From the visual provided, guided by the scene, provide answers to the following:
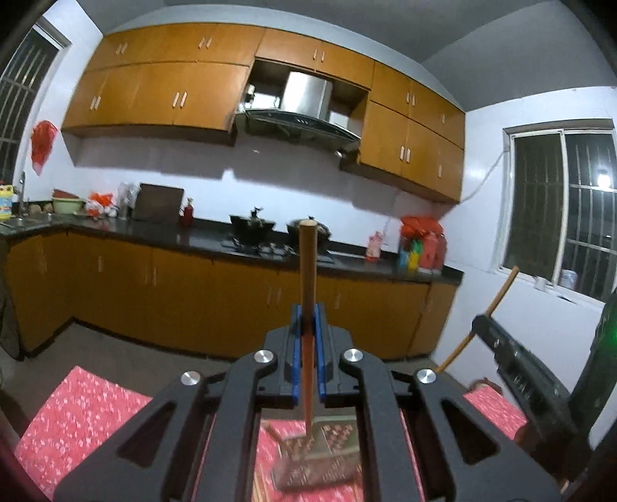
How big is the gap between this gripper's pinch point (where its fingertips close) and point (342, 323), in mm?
1470

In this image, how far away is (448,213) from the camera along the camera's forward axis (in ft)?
6.528

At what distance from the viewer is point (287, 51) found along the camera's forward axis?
1269mm

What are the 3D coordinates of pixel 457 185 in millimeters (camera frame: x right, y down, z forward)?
(1378, -608, 1813)

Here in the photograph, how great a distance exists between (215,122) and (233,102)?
18.4 centimetres

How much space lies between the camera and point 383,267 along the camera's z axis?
173.1 centimetres

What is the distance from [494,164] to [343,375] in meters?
2.232

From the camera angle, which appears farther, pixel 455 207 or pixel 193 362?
pixel 455 207

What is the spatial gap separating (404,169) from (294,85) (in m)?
1.043

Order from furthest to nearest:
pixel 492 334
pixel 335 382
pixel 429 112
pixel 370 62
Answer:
pixel 429 112, pixel 370 62, pixel 492 334, pixel 335 382

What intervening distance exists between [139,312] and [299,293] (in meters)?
1.038

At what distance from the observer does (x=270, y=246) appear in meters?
1.495

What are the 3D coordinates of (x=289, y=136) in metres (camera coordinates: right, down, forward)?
(-0.134, -0.857, 1.614)

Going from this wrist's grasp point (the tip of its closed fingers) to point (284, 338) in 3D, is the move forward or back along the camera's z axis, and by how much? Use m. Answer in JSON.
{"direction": "back", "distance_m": 0.038}

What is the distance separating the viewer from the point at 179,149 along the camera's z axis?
5.151 ft

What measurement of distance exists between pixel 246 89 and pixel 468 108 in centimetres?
213.2

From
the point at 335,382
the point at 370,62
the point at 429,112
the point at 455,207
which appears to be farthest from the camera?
the point at 455,207

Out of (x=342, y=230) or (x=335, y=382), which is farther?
(x=342, y=230)

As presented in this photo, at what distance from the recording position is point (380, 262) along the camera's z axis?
6.390 ft

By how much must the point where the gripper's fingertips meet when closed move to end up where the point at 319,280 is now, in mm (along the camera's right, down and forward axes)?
(72, 135, 1289)

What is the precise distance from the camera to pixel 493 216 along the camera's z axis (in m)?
1.479

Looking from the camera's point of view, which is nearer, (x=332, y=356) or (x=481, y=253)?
(x=332, y=356)

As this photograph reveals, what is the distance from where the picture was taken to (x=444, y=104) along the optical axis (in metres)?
1.639

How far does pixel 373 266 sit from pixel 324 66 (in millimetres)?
1561

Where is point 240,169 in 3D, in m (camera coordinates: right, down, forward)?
(-0.527, -0.644, 1.721)

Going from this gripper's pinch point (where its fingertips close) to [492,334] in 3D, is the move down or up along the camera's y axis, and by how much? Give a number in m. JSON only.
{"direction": "down", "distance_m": 0.034}

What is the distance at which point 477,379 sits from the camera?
1.304 metres
